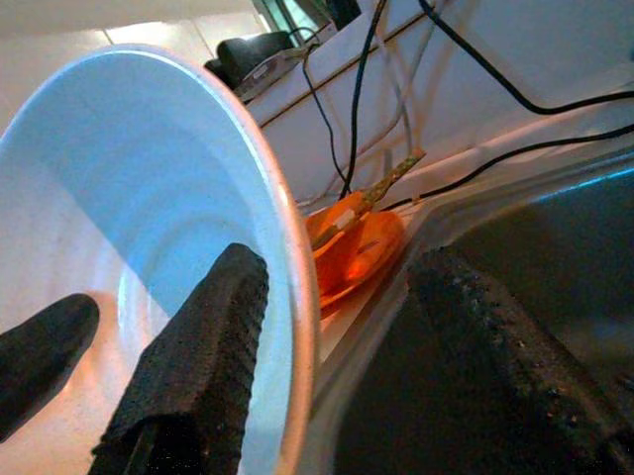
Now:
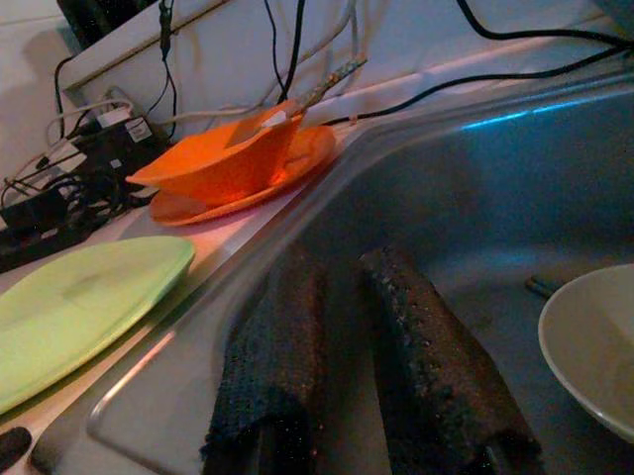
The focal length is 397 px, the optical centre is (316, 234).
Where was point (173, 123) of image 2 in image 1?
hidden
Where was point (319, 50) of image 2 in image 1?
[375, 143]
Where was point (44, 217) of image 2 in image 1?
hidden
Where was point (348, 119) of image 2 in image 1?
[411, 199]
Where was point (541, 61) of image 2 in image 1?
[603, 122]
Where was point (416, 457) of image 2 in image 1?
on the gripper
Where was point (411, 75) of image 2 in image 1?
[468, 151]
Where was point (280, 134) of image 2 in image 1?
[351, 233]
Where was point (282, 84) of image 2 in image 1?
[344, 177]
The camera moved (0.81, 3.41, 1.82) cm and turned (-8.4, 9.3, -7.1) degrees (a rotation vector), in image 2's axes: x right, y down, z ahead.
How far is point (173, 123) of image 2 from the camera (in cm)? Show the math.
In image 1: hidden, so can't triangulate
Estimated depth ≈ 66.7 cm
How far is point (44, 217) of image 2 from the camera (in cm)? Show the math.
In image 1: hidden, so can't triangulate
Estimated depth ≈ 50.6 cm
